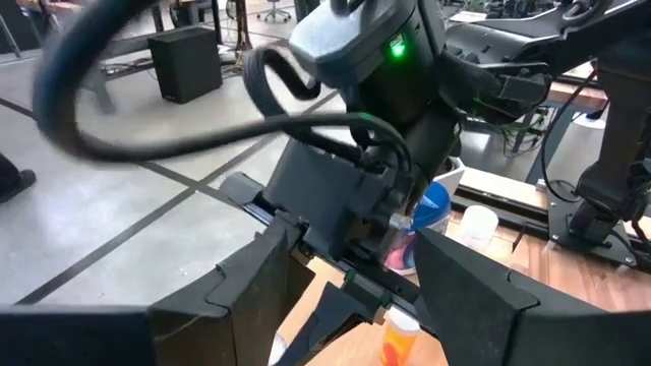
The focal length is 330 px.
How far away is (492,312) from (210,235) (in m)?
1.831

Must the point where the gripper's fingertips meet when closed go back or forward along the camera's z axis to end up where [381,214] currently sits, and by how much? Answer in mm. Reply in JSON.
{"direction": "forward", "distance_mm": 68}

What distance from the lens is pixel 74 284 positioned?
1.467m

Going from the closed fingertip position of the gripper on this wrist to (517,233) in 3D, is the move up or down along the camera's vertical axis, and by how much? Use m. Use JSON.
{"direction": "down", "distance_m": 0.070}

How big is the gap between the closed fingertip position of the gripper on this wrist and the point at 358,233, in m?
0.073

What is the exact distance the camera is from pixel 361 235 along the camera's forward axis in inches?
7.23

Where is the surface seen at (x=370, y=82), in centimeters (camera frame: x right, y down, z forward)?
(2.3, -5.6, 17.9)

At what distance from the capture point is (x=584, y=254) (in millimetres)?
575

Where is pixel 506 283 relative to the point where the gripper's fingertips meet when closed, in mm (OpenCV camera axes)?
(27, 1, -42)

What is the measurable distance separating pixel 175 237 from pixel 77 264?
0.443 m

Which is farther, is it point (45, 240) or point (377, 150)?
point (45, 240)

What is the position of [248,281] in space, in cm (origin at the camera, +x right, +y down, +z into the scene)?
(-1.6, 2.0, 6.8)

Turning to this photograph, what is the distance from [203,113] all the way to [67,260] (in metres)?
1.796

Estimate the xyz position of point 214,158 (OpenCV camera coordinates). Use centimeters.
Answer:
(-82.8, -20.3, 240.0)

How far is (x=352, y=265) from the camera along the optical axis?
0.193 metres

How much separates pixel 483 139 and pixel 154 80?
3.421 metres

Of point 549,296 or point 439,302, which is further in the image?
point 439,302

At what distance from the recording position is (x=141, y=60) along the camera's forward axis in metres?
3.773

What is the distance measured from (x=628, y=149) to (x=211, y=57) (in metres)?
3.503

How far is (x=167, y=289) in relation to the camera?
1.459 m

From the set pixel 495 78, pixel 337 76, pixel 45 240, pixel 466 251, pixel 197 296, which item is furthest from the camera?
pixel 45 240

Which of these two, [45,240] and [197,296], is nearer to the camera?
[197,296]

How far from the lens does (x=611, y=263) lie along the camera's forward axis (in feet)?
1.834

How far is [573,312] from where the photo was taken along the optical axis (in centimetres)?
5.6

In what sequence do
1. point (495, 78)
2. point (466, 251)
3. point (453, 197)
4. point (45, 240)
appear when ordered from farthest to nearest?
1. point (45, 240)
2. point (453, 197)
3. point (495, 78)
4. point (466, 251)

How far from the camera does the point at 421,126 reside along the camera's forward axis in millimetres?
204

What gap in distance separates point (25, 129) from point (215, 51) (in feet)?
5.670
